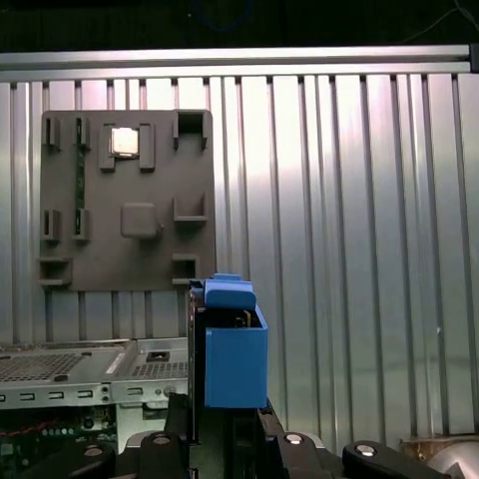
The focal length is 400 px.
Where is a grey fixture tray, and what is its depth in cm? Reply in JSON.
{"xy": [128, 209], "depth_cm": 33.2}
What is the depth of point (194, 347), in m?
0.13
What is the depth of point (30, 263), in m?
0.47
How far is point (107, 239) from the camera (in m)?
0.47
